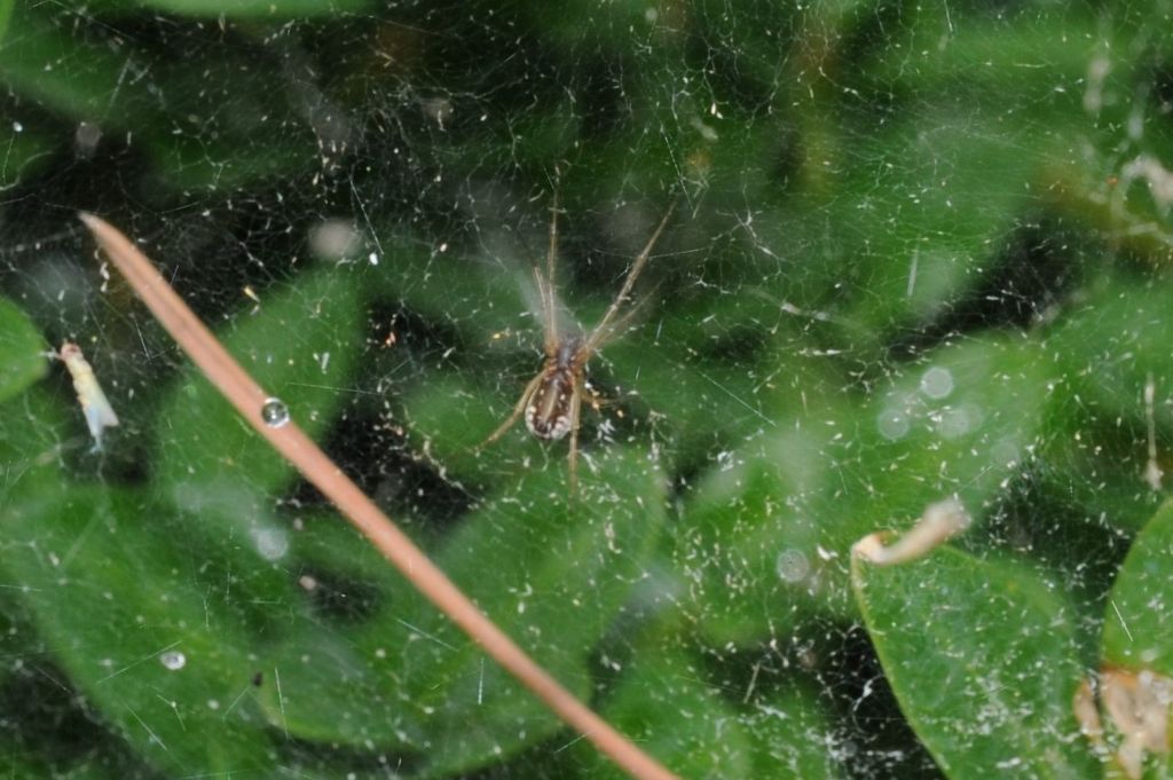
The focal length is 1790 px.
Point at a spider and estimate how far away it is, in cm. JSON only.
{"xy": [568, 355], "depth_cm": 10.6}
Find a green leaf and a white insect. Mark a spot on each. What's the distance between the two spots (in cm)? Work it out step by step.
Green leaf: pixel (520, 595), depth ≈ 10.4 cm
White insect: pixel (88, 393), depth ≈ 10.6 cm
Difference in the image plane ≈ 2.8 cm
Depth difference = 10.6 − 10.4 = 0.2 cm
Distance = √(difference in the image plane² + depth difference²) = √(2.8² + 0.2²) = 2.8 cm
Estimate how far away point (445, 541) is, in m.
0.106
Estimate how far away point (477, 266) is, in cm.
10.6
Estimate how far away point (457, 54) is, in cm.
10.6
